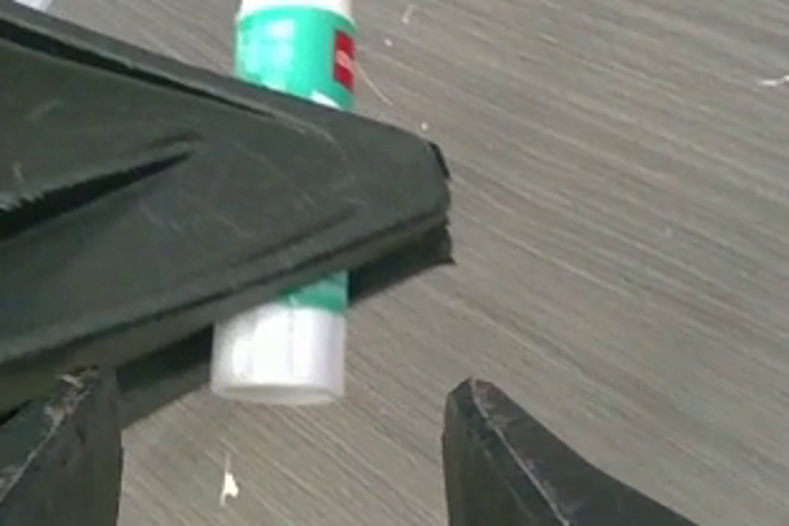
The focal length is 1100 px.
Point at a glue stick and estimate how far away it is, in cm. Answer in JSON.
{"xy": [294, 54], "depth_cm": 16.4}
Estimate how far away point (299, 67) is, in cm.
16.4
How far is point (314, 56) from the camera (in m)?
0.165
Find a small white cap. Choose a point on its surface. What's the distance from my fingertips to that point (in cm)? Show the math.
Where the fingertips would meet: at (278, 404), depth ≈ 14.9 cm
Small white cap: at (279, 345), depth ≈ 15.3 cm
Forward = object depth - fingertip depth = 15.3 - 14.9 = 0.4 cm
Right of the fingertips ≈ 0.0 cm
Down from the fingertips ≈ -0.8 cm
Distance = √(forward² + right² + down²) = √(0.4² + 0.0² + (-0.8)²) = 0.9 cm
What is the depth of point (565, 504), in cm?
9.6
